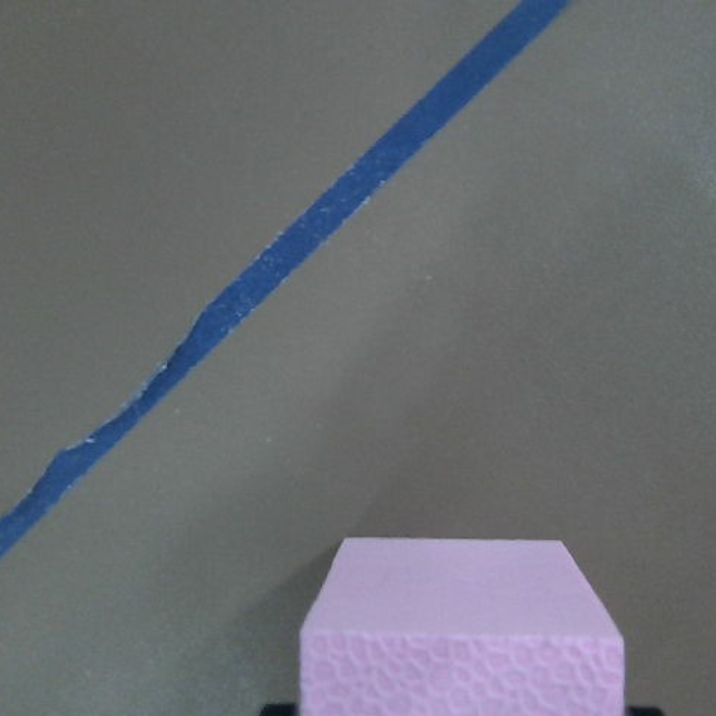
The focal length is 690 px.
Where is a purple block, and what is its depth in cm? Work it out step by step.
Pixel: (424, 627)
Edge pixels: (303, 627), (615, 627)
Size in pixels = 615 - 303 = 312 px
Physical size ~ 5.7 cm
Distance from the camera = focal length * physical size / size in pixels = 690 * 5.7 / 312 = 12.6 cm
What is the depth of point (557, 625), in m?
0.127
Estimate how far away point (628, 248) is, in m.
0.187
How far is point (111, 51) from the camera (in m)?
0.194
